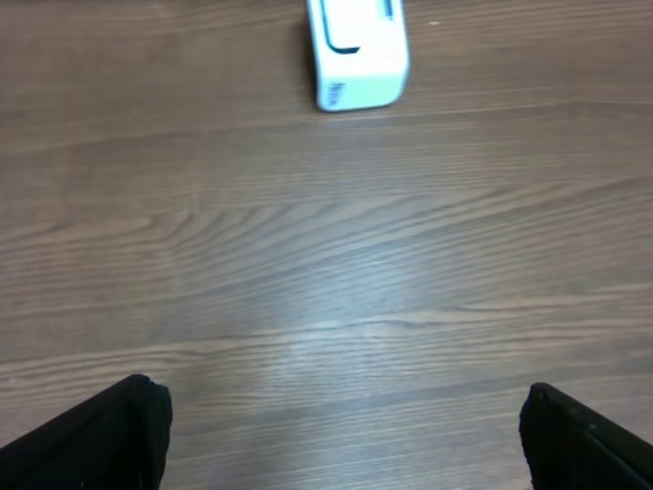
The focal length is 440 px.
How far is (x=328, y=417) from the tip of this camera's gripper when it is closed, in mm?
325

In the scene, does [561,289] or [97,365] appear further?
[561,289]

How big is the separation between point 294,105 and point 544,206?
0.29 metres

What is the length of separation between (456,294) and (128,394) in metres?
0.39

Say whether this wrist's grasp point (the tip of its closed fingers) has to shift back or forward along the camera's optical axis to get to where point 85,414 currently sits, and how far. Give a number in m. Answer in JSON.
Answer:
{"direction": "back", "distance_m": 0.021}

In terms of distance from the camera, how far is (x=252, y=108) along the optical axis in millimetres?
471

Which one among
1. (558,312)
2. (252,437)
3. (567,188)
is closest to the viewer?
(252,437)

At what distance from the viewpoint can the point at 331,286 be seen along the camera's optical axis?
428 mm

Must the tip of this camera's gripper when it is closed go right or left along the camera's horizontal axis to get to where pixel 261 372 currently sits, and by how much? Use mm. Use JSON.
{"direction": "left", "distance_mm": 60}

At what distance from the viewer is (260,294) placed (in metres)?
0.42

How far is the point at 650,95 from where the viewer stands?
1.731 ft

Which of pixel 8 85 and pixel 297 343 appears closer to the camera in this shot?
pixel 297 343

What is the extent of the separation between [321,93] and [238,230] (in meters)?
0.16

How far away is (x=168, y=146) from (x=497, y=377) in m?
0.40

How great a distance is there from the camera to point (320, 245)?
0.44 meters

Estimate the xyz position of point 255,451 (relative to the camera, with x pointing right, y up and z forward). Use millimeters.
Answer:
(-62, -179, 384)

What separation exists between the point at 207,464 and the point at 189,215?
0.740ft

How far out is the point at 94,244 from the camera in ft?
1.37

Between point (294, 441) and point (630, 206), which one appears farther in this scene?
point (630, 206)

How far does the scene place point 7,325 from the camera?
0.39 m

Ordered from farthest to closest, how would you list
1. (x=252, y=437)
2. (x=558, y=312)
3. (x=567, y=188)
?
1. (x=567, y=188)
2. (x=558, y=312)
3. (x=252, y=437)

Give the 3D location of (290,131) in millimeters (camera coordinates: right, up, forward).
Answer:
(-38, 120, 468)

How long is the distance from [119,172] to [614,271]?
1.714 feet

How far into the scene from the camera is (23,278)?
0.41 m

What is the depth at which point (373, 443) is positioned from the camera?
1.296 ft

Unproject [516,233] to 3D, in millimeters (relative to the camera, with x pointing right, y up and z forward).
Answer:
(201, 12, 462)

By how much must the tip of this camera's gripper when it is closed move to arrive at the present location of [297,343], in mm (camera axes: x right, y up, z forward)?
(-29, -57, 316)
